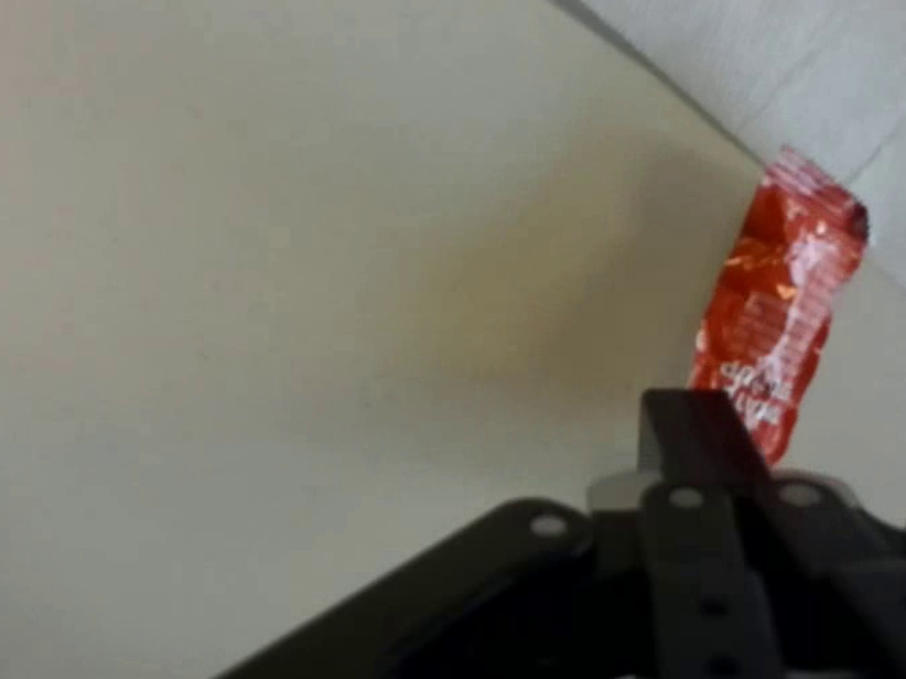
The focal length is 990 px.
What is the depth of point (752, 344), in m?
0.179
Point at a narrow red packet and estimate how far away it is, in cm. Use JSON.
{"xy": [791, 265], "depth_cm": 17.6}
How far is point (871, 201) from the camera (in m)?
0.191
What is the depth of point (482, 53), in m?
0.172
